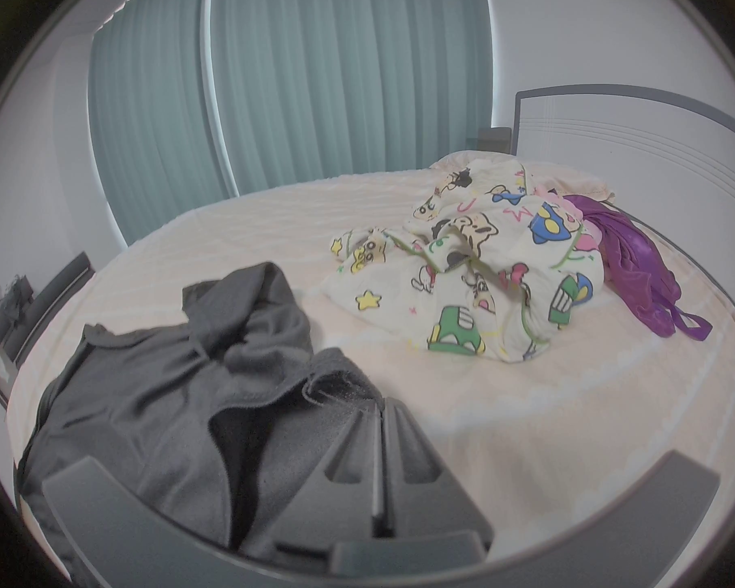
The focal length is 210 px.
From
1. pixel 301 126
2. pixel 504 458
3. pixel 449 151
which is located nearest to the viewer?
pixel 504 458

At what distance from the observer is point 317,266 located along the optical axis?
0.267 metres

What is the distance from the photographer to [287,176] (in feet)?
4.124

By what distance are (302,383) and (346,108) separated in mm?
1470

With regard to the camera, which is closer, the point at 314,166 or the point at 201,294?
the point at 201,294

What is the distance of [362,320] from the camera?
7.16 inches

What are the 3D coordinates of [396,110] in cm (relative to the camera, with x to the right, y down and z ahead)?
(16.7, -111.5, 101.8)

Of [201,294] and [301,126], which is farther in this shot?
[301,126]

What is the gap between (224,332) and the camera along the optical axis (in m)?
0.140

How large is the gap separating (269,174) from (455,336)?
155.9cm

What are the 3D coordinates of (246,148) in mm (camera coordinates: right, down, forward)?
(-805, -956, 1107)

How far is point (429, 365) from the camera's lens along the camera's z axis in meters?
0.142

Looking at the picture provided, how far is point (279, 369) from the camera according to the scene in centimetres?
12.4

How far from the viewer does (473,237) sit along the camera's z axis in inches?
6.08

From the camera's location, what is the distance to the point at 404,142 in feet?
3.753

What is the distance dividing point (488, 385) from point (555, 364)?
0.212 ft

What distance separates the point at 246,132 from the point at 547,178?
1.599 m

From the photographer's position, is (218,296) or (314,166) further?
(314,166)

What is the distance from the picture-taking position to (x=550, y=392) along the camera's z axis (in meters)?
0.108

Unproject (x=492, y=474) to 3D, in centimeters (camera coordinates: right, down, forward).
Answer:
(6.7, 9.8, 8.1)

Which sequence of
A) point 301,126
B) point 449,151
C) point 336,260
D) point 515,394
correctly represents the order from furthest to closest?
1. point 449,151
2. point 301,126
3. point 336,260
4. point 515,394

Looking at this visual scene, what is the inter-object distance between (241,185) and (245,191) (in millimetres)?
55

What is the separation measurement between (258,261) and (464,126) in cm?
155.3
